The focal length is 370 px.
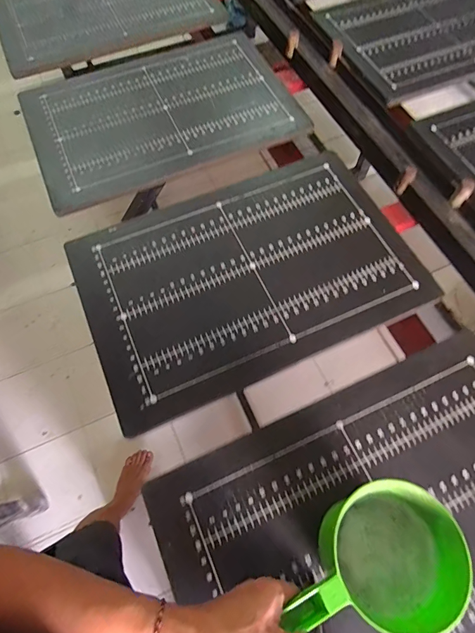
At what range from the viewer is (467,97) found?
965 millimetres

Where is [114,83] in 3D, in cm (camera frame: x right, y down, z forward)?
(-30.9, -58.8, 94.2)

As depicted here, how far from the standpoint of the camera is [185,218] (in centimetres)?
75.1

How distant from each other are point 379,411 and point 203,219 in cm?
47.7

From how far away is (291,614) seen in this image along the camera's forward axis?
35.8cm

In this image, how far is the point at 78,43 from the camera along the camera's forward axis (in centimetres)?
104.1

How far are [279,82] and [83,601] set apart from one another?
1.07m

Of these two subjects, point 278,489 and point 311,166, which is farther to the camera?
point 311,166

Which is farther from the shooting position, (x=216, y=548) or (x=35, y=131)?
(x=35, y=131)

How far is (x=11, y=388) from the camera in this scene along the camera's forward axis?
5.103 feet

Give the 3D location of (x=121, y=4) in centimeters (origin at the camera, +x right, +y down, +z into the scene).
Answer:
(-33.6, -90.9, 108.7)

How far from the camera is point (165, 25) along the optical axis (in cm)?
106.1

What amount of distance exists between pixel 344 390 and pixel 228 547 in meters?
0.29

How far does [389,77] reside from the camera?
37.09 inches

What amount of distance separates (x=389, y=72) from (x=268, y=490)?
1020 millimetres

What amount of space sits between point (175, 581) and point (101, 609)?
21.5cm

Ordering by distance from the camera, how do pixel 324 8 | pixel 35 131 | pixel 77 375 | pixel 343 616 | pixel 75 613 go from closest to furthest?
pixel 75 613, pixel 343 616, pixel 35 131, pixel 324 8, pixel 77 375

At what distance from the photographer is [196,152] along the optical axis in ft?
2.73

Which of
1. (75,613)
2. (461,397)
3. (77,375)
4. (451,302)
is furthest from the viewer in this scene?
(451,302)

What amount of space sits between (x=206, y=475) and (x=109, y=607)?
247mm

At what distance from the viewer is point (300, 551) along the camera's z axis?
1.697 ft

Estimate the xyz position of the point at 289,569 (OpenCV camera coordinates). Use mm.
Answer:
(71, 346, 511)

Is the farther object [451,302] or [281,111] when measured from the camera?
[451,302]
